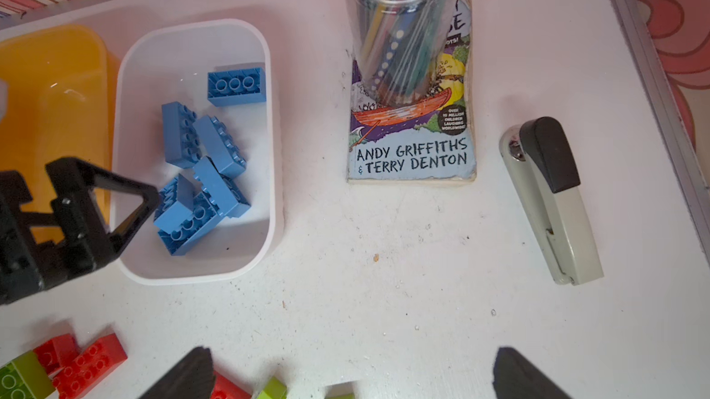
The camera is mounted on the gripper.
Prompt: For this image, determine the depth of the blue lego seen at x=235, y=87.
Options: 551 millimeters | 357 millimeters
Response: 357 millimeters

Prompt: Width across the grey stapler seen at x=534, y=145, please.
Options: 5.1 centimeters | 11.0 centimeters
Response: 5.1 centimeters

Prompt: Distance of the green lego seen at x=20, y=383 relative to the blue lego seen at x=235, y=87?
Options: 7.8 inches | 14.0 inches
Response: 14.0 inches

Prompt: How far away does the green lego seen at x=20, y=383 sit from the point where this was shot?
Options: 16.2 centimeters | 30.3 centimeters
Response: 30.3 centimeters

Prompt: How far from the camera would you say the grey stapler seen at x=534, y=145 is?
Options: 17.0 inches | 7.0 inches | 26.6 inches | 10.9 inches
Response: 10.9 inches

